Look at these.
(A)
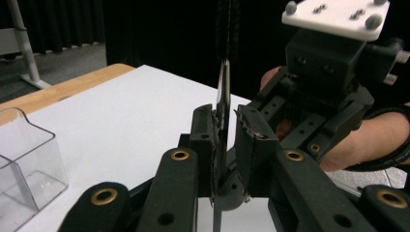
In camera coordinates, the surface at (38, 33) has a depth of 1.86 m.
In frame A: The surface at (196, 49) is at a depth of 1.05 m.
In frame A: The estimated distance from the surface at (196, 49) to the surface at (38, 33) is 1.70 m.
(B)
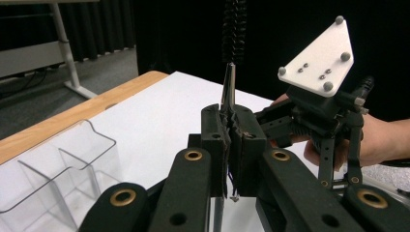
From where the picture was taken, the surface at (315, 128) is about 0.20 m away.
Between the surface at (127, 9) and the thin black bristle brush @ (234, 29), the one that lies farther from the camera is the surface at (127, 9).
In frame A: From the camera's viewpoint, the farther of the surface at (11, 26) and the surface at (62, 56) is the surface at (62, 56).
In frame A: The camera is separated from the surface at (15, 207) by 0.21 m.
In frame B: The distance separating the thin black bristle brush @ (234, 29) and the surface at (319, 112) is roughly 0.14 m.
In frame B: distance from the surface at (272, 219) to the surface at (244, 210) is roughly 0.26 m
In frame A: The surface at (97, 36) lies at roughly 2.42 m from the camera.
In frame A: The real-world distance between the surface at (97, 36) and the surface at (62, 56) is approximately 0.53 m.
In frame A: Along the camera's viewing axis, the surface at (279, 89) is 0.18 m out.
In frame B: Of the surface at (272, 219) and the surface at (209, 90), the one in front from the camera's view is the surface at (272, 219).
